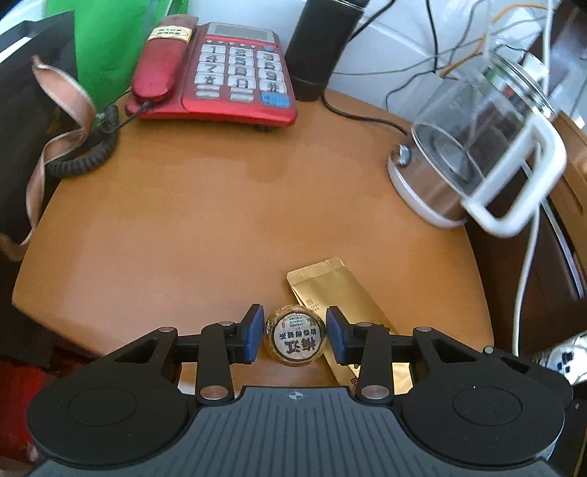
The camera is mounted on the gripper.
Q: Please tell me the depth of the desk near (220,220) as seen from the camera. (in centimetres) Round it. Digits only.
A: 21
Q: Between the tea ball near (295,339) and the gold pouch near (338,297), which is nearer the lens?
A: tea ball
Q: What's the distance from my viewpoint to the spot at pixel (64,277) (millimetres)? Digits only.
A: 141
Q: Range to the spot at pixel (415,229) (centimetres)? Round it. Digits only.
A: 28
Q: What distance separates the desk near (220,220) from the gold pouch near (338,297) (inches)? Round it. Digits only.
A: 4
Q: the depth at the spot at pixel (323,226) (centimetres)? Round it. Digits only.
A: 24
